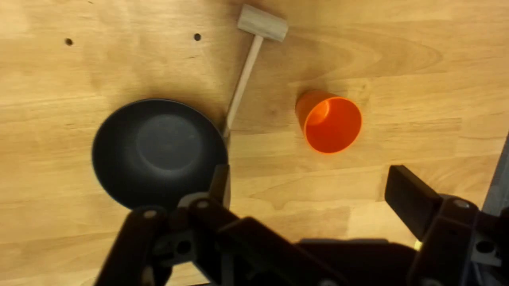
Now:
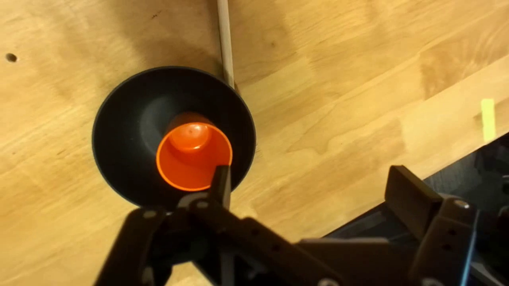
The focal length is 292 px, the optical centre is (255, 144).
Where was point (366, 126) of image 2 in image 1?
[321, 202]
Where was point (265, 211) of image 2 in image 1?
hidden
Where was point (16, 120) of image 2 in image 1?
[47, 87]
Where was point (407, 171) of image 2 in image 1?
on the gripper
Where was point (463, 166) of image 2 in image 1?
hidden
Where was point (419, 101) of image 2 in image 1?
[371, 201]
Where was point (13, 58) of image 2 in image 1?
[70, 43]
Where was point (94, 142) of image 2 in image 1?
[98, 130]
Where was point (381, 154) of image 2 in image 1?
[325, 229]
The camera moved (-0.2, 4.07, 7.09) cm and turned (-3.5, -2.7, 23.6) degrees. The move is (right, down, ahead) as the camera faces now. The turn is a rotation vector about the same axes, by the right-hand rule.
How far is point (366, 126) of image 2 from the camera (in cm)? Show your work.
In image 1: (321, 202)
Lens distortion: small
With the camera's turn undone = (321, 202) rotated by (3.5, 2.7, -23.6) degrees = (349, 151)
Shift in y = 151 - 126 = 25 px
Pixels from centre = 151 - 144 = 7 px
Depth = (focal length * move down - pixels from centre * move ahead) / shift = (292 * 4.07 - 7 * 7.09) / 25 = (1188.44 - 49.63) / 25 = 1138.81 / 25 = 45.6 cm
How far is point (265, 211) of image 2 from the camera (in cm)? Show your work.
In image 1: hidden, so can't triangulate
Estimated depth ≈ 46.2 cm
